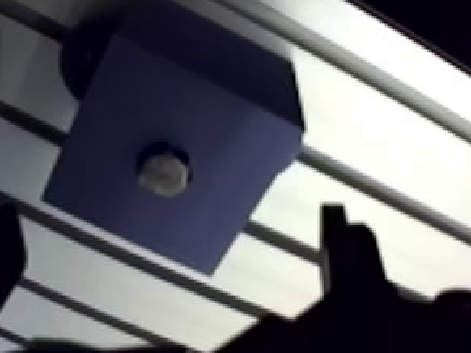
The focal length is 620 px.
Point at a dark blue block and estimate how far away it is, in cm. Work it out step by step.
Position in the image: (191, 89)
Edge pixels: (87, 91), (270, 182)
Apparent span = sqrt((270 - 87)**2 + (182 - 91)**2) = 204 px
True span ~ 7.3 cm
Distance from the camera = focal length * true span / apparent span = 620 * 7.3 / 204 = 22.2 cm
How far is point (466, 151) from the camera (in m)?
0.303
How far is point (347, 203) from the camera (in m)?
0.314
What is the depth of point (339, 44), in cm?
27.6
